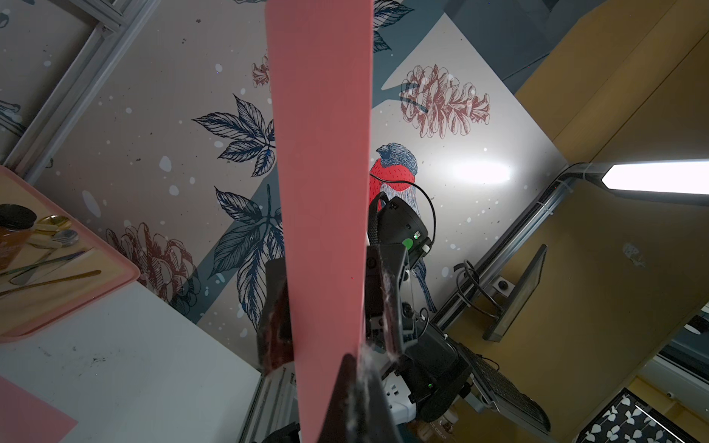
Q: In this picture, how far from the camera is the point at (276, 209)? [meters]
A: 0.655
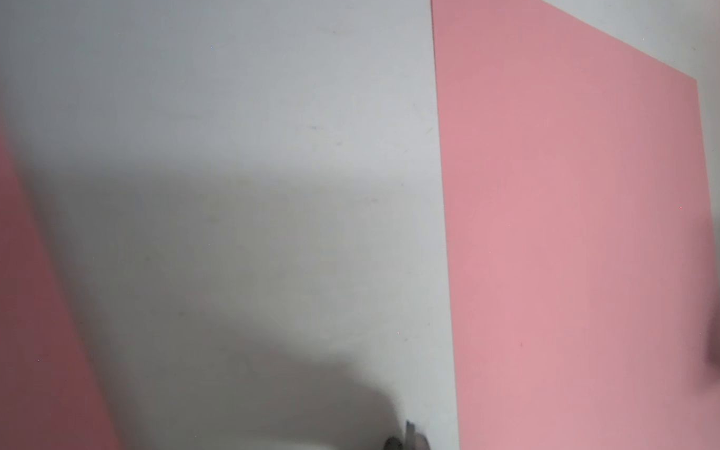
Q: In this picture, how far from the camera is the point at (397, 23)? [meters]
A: 0.113
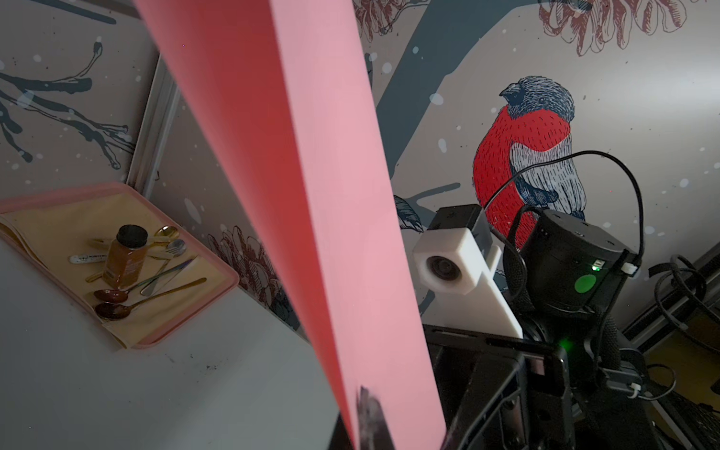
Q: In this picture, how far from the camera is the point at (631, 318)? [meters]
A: 0.580
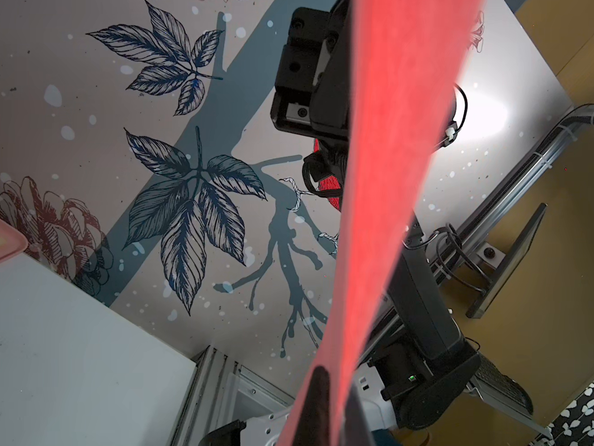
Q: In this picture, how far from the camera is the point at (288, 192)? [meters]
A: 0.639
